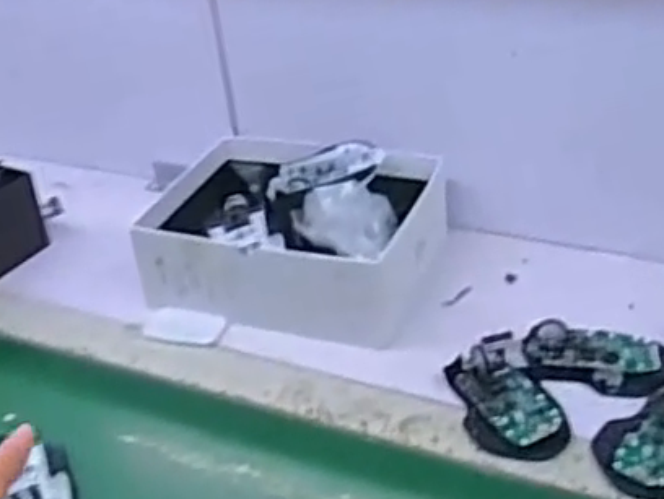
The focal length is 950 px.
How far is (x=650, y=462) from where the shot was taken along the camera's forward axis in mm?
660

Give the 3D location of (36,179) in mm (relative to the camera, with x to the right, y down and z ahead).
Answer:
(-349, -83, 1120)

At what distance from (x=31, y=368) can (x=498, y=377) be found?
40.4cm

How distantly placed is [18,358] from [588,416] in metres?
0.491

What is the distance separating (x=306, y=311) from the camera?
31.57 inches

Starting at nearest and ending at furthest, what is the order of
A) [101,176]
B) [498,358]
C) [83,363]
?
[498,358], [83,363], [101,176]

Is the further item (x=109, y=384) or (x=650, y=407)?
(x=109, y=384)

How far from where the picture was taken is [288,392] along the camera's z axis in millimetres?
763

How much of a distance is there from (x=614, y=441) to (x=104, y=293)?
0.492 meters

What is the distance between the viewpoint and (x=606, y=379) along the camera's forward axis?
73.7cm

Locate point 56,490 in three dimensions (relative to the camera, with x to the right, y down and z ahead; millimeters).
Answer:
(-192, 167, 670)

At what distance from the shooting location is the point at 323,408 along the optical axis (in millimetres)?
743

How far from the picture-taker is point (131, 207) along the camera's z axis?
1.048 meters

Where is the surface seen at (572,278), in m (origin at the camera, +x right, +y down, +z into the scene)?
(0.221, 0.027, 0.873)

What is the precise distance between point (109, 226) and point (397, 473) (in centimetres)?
47.6

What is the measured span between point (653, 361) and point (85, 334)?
19.28 inches

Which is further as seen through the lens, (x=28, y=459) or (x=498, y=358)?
(x=498, y=358)

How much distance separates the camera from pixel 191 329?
0.845m

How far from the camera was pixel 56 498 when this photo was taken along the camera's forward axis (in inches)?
26.29

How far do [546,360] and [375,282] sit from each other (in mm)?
148

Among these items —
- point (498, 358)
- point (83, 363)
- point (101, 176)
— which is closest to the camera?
point (498, 358)

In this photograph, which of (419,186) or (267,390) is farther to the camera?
(419,186)

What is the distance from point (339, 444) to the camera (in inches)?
27.89
